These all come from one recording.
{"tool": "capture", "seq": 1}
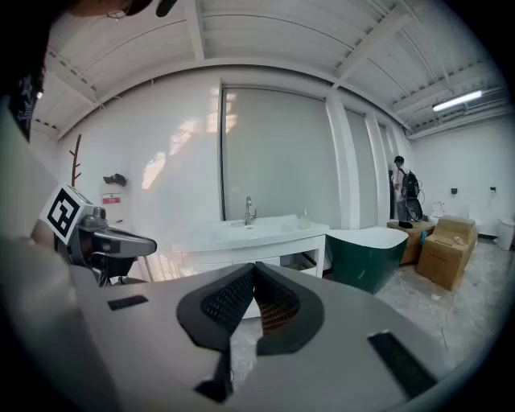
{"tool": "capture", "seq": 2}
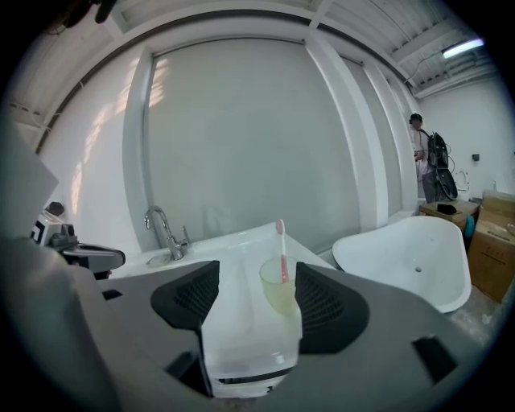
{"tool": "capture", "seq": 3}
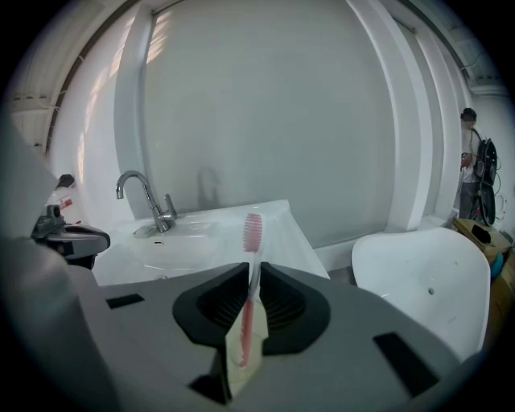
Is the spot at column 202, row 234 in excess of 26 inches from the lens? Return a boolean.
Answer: False
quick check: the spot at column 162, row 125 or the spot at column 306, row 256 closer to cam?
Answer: The spot at column 306, row 256.
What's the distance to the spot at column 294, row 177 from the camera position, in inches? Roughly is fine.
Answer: 22 inches.
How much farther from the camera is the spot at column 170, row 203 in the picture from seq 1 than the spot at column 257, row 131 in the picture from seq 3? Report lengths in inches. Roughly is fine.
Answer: 21 inches.
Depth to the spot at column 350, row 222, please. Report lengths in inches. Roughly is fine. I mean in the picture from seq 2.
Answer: 34 inches.
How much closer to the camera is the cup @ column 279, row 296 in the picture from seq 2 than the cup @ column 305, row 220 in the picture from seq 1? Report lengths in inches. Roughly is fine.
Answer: 25 inches.
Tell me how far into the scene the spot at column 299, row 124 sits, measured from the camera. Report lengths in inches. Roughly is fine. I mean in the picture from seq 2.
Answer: 29 inches.
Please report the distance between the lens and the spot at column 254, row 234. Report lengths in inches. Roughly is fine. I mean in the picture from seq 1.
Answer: 41 inches.
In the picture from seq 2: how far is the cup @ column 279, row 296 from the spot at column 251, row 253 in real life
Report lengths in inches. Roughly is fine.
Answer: 11 inches.
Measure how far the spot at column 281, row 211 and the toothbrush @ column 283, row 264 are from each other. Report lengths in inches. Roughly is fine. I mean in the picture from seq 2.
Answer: 22 inches.
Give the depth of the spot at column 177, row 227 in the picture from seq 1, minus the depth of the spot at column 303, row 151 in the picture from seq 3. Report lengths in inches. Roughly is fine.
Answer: 21 inches.
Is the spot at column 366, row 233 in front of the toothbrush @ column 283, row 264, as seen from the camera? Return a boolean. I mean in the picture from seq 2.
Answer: False
